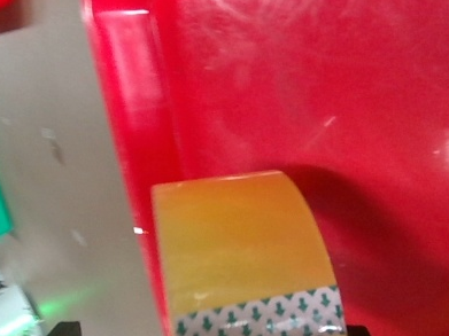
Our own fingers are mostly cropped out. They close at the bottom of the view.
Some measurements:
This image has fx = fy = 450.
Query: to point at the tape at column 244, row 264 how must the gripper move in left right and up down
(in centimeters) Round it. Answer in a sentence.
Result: Move the gripper 1 centimetre right and 4 centimetres up.
